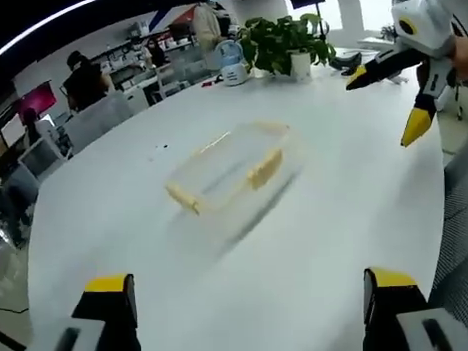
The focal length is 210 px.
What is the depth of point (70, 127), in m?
0.882
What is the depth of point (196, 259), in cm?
24.1
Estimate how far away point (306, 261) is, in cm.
21.2
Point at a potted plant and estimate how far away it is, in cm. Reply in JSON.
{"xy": [286, 46], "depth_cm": 64.6}
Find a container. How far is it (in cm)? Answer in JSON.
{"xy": [241, 194], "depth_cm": 23.1}
